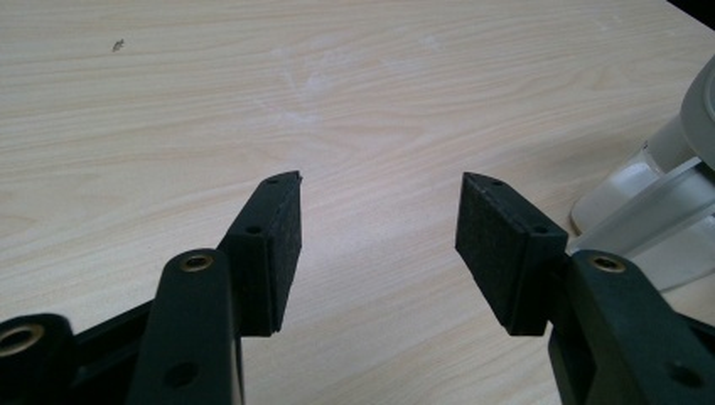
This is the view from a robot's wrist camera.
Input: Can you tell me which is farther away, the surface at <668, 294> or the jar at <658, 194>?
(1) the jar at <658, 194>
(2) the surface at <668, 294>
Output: 2
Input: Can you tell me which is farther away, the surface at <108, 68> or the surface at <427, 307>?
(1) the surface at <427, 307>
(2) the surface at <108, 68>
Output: 2
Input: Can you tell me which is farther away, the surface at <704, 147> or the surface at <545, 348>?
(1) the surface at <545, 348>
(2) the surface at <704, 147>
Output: 1
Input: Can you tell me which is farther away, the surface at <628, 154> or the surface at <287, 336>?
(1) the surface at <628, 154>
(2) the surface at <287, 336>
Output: 1
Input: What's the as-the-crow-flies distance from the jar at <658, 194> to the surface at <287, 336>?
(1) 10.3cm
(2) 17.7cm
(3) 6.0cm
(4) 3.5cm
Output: 2
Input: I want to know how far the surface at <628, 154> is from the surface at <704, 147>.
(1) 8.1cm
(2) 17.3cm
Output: 2
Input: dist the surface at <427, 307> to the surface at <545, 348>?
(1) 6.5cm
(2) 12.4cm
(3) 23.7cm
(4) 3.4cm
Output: 1
